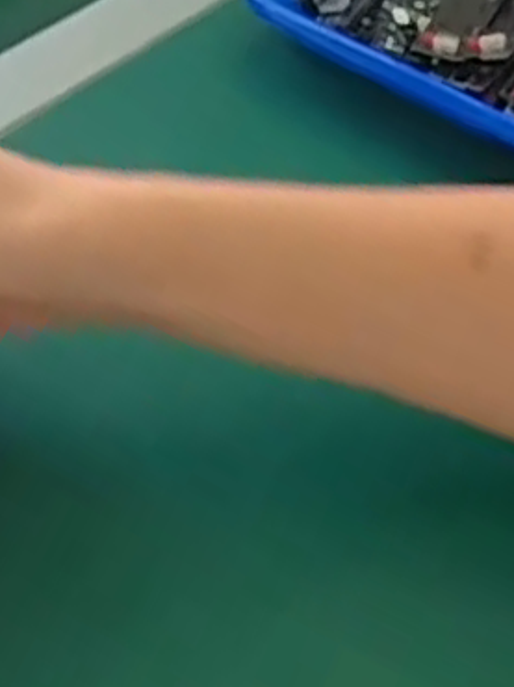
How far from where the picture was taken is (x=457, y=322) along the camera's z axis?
33.4 centimetres

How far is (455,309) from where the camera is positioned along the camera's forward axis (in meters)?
0.331

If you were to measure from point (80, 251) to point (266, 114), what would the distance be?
0.651ft

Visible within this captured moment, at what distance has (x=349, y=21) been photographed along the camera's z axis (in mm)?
492

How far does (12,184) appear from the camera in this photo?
0.318m

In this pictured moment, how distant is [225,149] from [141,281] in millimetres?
193

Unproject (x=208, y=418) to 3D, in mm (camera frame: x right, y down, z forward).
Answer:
(-16, 24, 386)

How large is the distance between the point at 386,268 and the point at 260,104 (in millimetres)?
191

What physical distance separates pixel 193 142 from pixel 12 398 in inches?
6.86

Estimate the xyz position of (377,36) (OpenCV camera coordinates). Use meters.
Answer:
(0.054, -0.135, 0.493)

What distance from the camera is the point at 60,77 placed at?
1.708 feet

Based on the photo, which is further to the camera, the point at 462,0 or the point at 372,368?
the point at 462,0

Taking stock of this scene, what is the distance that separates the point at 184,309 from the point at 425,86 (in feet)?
0.588

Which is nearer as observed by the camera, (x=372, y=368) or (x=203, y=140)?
(x=372, y=368)

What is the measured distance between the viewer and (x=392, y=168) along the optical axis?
19.46 inches

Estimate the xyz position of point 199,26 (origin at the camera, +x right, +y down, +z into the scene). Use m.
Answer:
(-0.025, -0.137, 0.485)

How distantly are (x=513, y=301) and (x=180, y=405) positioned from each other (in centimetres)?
11.6

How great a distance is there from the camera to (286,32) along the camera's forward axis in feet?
1.573

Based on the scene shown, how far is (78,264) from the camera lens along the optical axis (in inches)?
12.68

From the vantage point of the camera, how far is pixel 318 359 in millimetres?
344
